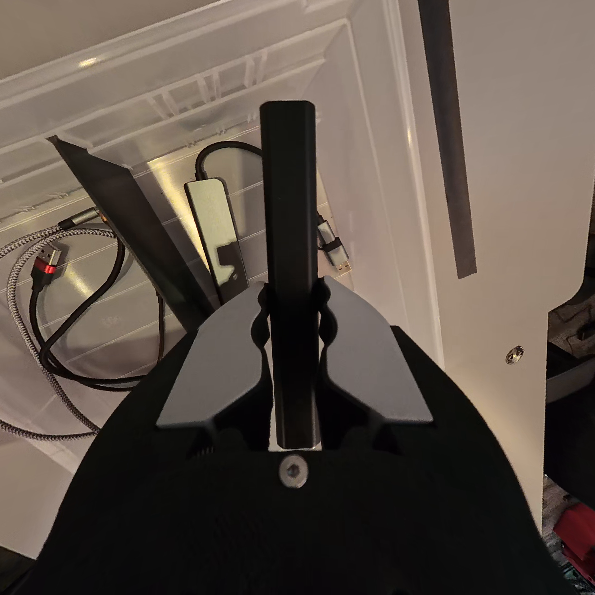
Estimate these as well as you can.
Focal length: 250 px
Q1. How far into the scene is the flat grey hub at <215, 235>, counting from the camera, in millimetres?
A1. Looks like 193 millimetres.

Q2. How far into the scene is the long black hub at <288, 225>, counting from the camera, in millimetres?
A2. Looks like 114 millimetres.

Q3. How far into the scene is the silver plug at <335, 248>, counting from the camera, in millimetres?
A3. Looks like 222 millimetres.

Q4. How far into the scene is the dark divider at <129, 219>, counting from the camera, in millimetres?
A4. Looks like 139 millimetres.

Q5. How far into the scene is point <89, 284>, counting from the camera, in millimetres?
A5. Looks like 194 millimetres.

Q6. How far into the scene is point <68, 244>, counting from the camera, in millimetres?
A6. Looks like 181 millimetres.

